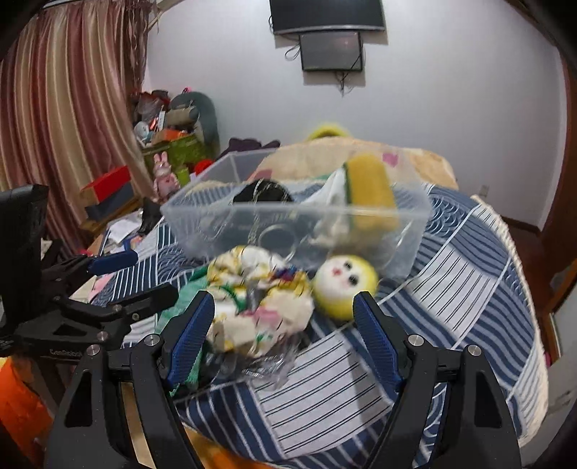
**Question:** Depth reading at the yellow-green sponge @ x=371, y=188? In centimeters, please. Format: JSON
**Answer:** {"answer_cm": 16.3}

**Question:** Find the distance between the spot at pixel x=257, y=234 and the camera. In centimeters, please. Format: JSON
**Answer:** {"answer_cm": 20.0}

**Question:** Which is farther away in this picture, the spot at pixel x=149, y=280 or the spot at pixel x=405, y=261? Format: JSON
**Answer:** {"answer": "spot at pixel x=149, y=280"}

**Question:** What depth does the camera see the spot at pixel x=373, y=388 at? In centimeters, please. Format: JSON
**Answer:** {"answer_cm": 11.1}

